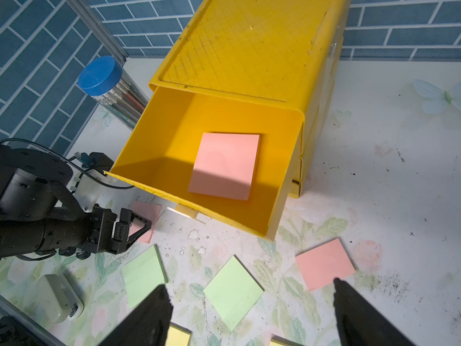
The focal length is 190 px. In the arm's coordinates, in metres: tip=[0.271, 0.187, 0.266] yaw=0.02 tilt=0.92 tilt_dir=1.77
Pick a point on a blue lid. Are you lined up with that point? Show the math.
Blue lid: at (100, 75)
Going straight down, the gripper lands at: (286, 282)
Gap right in the image: about -0.250 m
Gap up in the image: about 0.266 m
Image right, in the arm's axes = (cos(yaw), sin(yaw)) = (cos(0.02), sin(0.02)) = (1.000, 0.020)
Image up, in the arm's axes = (-sin(yaw), cos(yaw)) = (-0.020, 1.000)
Move = gap right * image right + gap up * image up = -0.250 * (1.000, 0.020) + 0.266 * (-0.020, 1.000) = (-0.255, 0.261) m
New position = tip + move = (0.271, 0.187) + (-0.255, 0.261) = (0.016, 0.448) m
Length of the move = sqrt((-0.255)^2 + 0.261^2) = 0.365 m
Lined up (within 0.02 m)? 0.365 >= 0.02, so no
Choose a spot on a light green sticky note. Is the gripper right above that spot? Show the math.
Light green sticky note: at (233, 291)
Going straight down, the gripper lands at: (286, 282)
Gap right in the image: about -0.090 m
Gap up in the image: about -0.013 m
Image right, in the arm's axes = (cos(yaw), sin(yaw)) = (cos(0.02), sin(0.02)) = (1.000, 0.020)
Image up, in the arm's axes = (-sin(yaw), cos(yaw)) = (-0.020, 1.000)
Move = gap right * image right + gap up * image up = -0.090 * (1.000, 0.020) + (-0.013) * (-0.020, 1.000) = (-0.090, -0.015) m
New position = tip + move = (0.271, 0.187) + (-0.090, -0.015) = (0.181, 0.172) m
Length of the move = sqrt((-0.090)^2 + (-0.015)^2) = 0.091 m
Lined up (within 0.02 m)? 0.091 >= 0.02, so no
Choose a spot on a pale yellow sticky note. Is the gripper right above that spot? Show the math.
Pale yellow sticky note: at (177, 335)
Going straight down, the gripper lands at: (286, 282)
Gap right in the image: about -0.185 m
Gap up in the image: about -0.077 m
Image right, in the arm's axes = (cos(yaw), sin(yaw)) = (cos(0.02), sin(0.02)) = (1.000, 0.020)
Image up, in the arm's axes = (-sin(yaw), cos(yaw)) = (-0.020, 1.000)
Move = gap right * image right + gap up * image up = -0.185 * (1.000, 0.020) + (-0.077) * (-0.020, 1.000) = (-0.183, -0.081) m
New position = tip + move = (0.271, 0.187) + (-0.183, -0.081) = (0.088, 0.106) m
Length of the move = sqrt((-0.183)^2 + (-0.081)^2) = 0.200 m
Lined up (within 0.02 m)? 0.200 >= 0.02, so no
